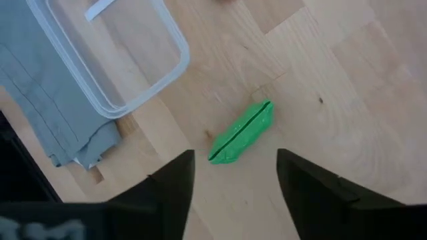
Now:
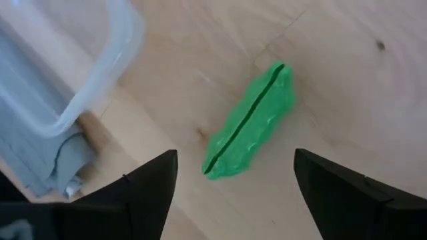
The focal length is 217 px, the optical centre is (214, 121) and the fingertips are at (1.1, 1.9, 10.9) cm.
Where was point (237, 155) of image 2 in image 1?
[233, 150]
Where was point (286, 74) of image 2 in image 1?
[271, 107]
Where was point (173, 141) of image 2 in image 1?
[187, 136]
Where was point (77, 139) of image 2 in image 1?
[113, 124]
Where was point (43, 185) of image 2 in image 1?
[67, 157]
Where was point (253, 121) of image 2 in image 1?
[247, 130]
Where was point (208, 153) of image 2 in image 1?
[213, 147]
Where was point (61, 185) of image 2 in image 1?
[86, 160]
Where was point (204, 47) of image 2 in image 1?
[222, 79]
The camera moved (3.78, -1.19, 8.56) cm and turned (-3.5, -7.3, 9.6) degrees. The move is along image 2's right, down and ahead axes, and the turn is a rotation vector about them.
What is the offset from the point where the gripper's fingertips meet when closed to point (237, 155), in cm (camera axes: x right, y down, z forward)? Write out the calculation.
In image 1: (233, 150)
Lens distortion: small
With the camera's turn undone = (233, 150) rotated by (3.5, 7.3, -9.6) degrees = (265, 131)
Parallax in x = 265 - 237 = 28 px
Pixels from centre = 265 - 214 = 51 px
Depth = (focal length * move right - pixels from centre * move ahead) / parallax = (217 * 3.78 - 51 * 8.56) / 28 = (820.26 - 436.56) / 28 = 383.7 / 28 = 13.7 cm
Right of the camera = (x - centre x) * depth / focal length = (237 - 214) * 13.7 / 217 = 1.5 cm
Down from the camera = (y - centre y) * depth / focal length = (155 - 121) * 13.7 / 217 = 2.1 cm
Offset = (right, down, depth) - fingertips = (1.5, 2.1, 13.7) - (1.1, 1.9, 10.9) = (0.4, 0.2, 2.8) cm
Is that point where the fingertips would close? no
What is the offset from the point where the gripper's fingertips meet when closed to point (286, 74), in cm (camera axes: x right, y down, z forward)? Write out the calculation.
In image 1: (271, 107)
Lens distortion: small, but the shift is too small to rely on once the turn is undone
Estimated depth ~ 11.9 cm
Right of the camera = (x - centre x) * depth / focal length = (286 - 214) * 11.9 / 217 = 3.9 cm
Down from the camera = (y - centre y) * depth / focal length = (74 - 121) * 11.9 / 217 = -2.6 cm
Offset = (right, down, depth) - fingertips = (3.9, -2.6, 11.9) - (1.1, 1.9, 10.9) = (2.8, -4.5, 1.0) cm
Is that point where the fingertips would close? no
